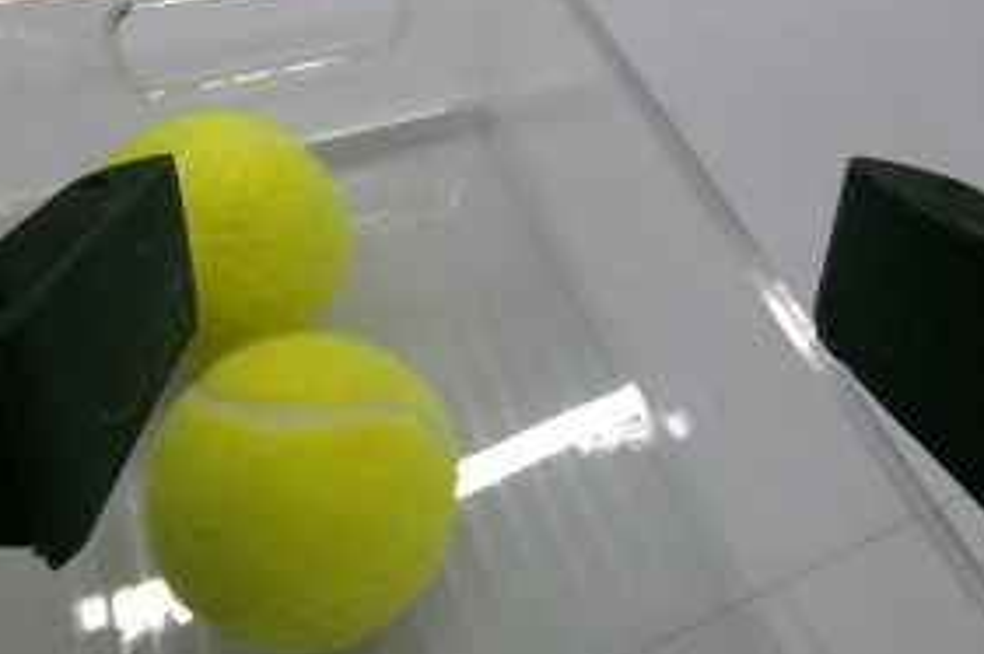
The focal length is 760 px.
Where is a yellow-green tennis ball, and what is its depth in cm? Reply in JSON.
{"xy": [302, 501], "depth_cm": 14.3}
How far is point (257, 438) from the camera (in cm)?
14.5
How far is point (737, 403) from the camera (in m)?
0.197
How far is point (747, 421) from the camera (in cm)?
19.6
